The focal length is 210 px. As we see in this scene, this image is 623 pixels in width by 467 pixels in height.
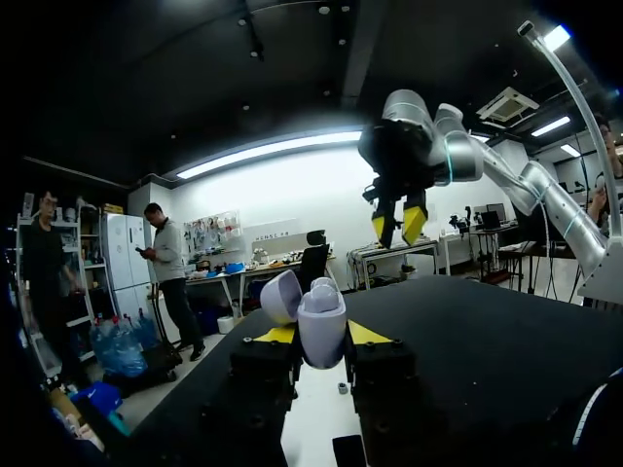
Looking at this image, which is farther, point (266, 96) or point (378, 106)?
point (378, 106)

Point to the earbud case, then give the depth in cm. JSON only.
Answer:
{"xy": [319, 321], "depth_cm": 8.5}

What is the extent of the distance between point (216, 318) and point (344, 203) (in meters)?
2.530

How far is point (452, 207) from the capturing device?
3.042 metres

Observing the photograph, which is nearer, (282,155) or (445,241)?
(445,241)

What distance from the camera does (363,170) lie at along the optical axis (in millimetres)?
3200

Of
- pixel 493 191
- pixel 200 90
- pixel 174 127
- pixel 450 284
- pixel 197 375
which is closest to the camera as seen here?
pixel 197 375

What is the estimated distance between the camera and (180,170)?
2681 mm

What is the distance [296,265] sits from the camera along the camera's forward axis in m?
2.497

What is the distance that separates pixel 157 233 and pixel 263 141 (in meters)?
2.014

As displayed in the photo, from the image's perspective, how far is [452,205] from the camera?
3.047 meters

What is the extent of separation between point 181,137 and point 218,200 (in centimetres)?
147.7

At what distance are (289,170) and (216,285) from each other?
216.9 centimetres

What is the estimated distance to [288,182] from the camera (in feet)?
10.396

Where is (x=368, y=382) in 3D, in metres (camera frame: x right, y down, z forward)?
(0.015, 0.049, 0.060)

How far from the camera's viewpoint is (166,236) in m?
1.564

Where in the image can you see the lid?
[278,295]

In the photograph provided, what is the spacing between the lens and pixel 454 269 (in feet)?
10.445

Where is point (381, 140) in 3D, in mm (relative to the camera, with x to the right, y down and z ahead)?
(69, -130, 226)
